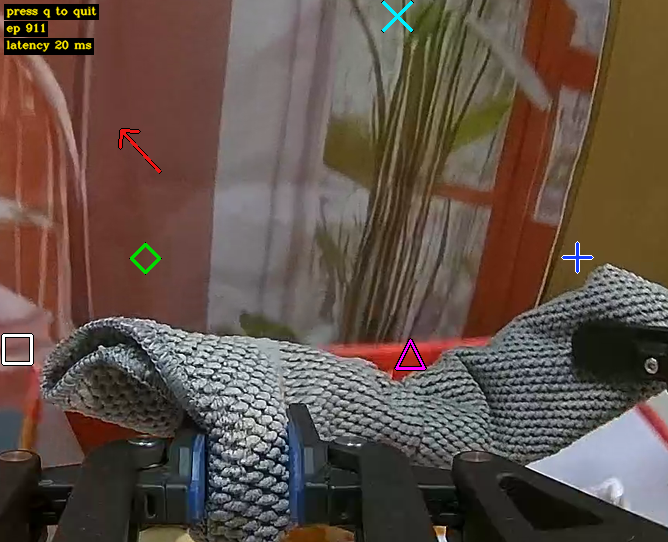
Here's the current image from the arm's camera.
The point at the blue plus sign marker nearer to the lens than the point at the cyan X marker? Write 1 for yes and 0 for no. 0
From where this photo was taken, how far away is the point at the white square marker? About 46.7 cm
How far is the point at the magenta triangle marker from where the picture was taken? About 28.2 cm
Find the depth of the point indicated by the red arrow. About 41.1 cm
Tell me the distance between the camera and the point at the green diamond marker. About 47.1 cm
